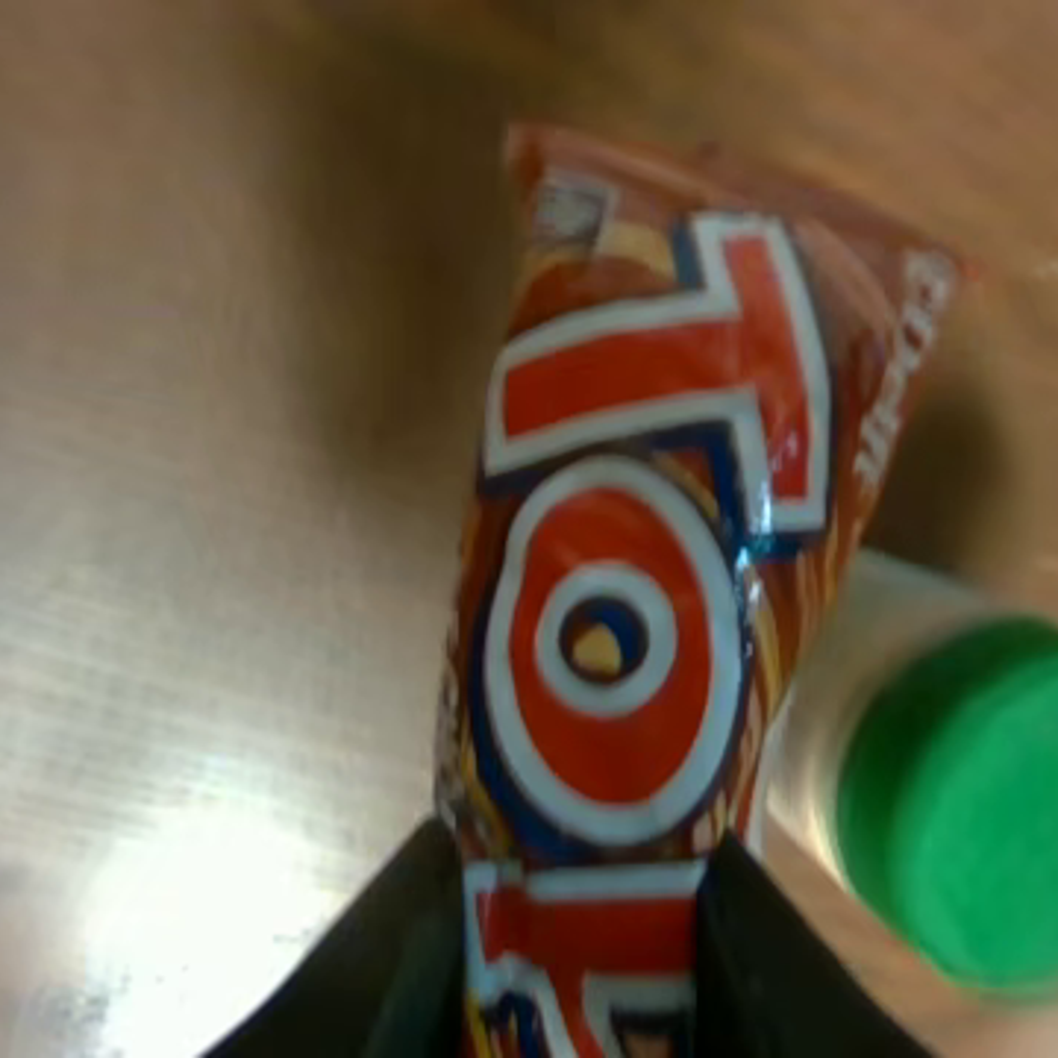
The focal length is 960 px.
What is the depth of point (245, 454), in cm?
19.8
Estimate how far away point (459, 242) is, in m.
0.202
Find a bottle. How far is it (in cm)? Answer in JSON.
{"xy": [977, 780], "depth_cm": 16.1}
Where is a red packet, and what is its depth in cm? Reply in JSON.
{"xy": [727, 298], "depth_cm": 8.0}
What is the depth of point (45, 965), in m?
0.209
